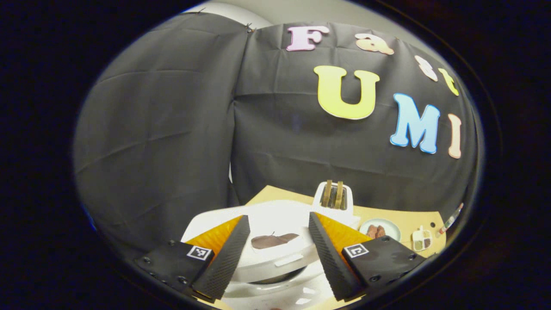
Work out how far point (369, 113) is from the camera's viewpoint. I need it in metres. A rough figure will do.
Answer:
The camera is separated from point (369, 113) by 0.51 m.
Tell me the distance between the camera and point (292, 197). I need it in metres. A rough figure will do.
Answer:
The depth at point (292, 197) is 0.69 m.
Is point (171, 187) or point (202, 148) the nearer one?
Answer:
In the comparison between point (171, 187) and point (202, 148), the closer to the camera is point (171, 187).
